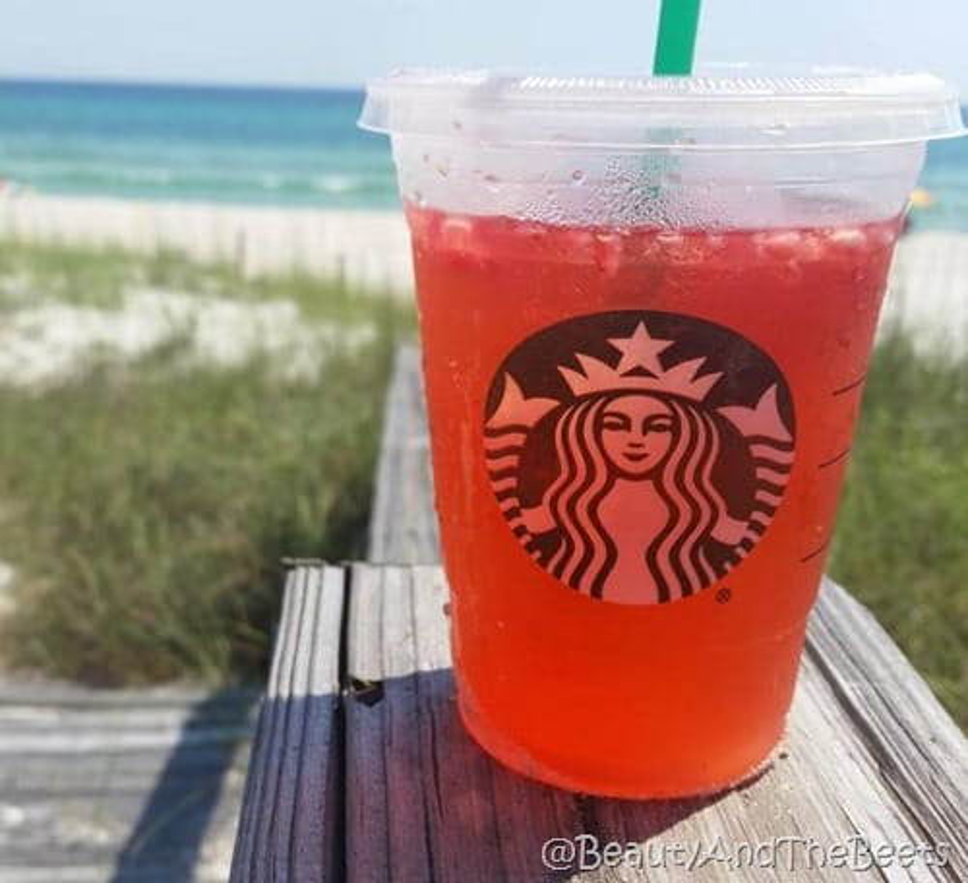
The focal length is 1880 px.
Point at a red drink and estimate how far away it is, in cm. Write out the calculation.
Pixel: (645, 392)
Opposite edges: (605, 792), (674, 78)
Size in the image = sqrt((674 - 605)**2 + (792 - 78)**2) = 717 px
True size ~ 12.3 cm
Depth = focal length * true size / size in the image = 1880 * 12.3 / 717 = 32.3 cm
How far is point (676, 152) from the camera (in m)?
0.31
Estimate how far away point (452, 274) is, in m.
0.33
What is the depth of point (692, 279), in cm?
31.2
